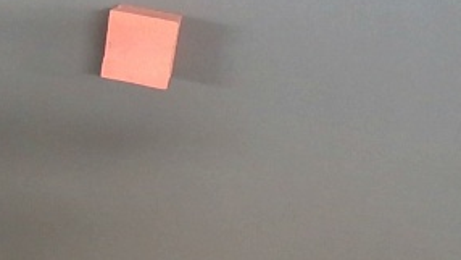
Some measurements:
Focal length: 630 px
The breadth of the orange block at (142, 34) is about fifty-nine millimetres.
